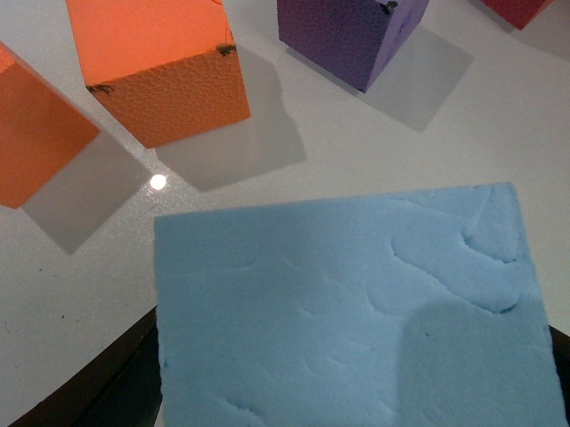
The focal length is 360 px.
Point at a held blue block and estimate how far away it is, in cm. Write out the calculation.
Position in the image: (348, 302)
Edges: (158, 333), (542, 304)
Apparent size = sqrt((542 - 158)^2 + (333 - 304)^2) = 385 px
Real size: about 7.0 cm
Depth = focal length * real size / apparent size = 360 * 7.0 / 385 = 6.5 cm
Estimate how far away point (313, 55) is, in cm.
19.3
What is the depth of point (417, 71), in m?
0.201
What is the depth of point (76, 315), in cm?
17.8
